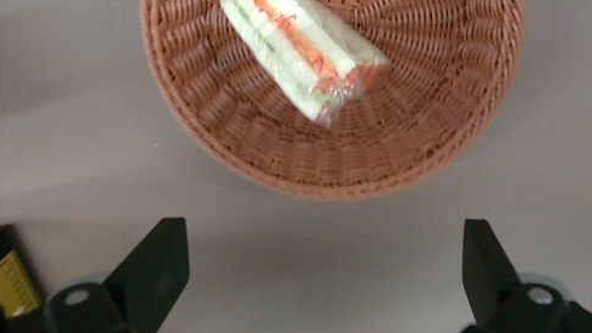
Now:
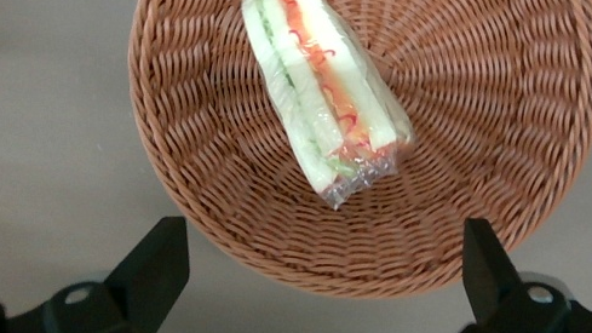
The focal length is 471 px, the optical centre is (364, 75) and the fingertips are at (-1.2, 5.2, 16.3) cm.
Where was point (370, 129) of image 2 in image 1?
[335, 64]
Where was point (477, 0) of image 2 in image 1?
out of view
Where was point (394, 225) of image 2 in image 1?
[399, 132]
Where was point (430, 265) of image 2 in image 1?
[430, 152]
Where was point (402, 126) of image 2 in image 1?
[366, 54]
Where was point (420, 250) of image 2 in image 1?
[423, 143]
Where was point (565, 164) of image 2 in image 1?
[508, 41]
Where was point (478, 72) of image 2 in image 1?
out of view
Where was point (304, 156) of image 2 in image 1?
[296, 99]
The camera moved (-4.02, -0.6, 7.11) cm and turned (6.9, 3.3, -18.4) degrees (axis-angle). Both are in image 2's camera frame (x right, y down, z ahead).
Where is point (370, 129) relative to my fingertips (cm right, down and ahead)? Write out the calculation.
Match in image 1: (335, 64)
Lens distortion: small
Corrected for the turn = (335, 64) rotated by (-6.9, -3.3, 18.4) degrees = (304, 107)
Disparity in x = 304 - 370 = -66 px
Pixels from centre = 304 - 364 = -60 px
Depth = (focal length * move right - pixels from centre * move ahead) / disparity = (471 * (-4.02) - (-60) * 7.11) / (-66) = (-1893.42 - (-426.6)) / (-66) = -1466.82 / (-66) = 22.2 cm
Right of the camera = (x - centre x) * depth / focal length = (370 - 364) * 22.2 / 471 = 0.3 cm
Down from the camera = (y - centre y) * depth / focal length = (129 - 75) * 22.2 / 471 = 2.5 cm
Offset = (right, down, depth) - fingertips = (0.3, 2.5, 22.2) - (-1.2, 5.2, 16.3) = (1.5, -2.7, 5.9) cm
Between the fingers? no
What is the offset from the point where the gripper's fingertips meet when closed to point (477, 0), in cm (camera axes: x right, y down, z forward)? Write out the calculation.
Match in image 1: out of view, so can't triangulate
Estimated depth ~ 31.7 cm
Right of the camera = (x - centre x) * depth / focal length = (477 - 364) * 31.7 / 471 = 7.6 cm
Down from the camera = (y - centre y) * depth / focal length = (0 - 75) * 31.7 / 471 = -5.0 cm
Offset = (right, down, depth) - fingertips = (7.6, -5.0, 31.7) - (-1.2, 5.2, 16.3) = (8.8, -10.2, 15.4) cm
Between the fingers? no
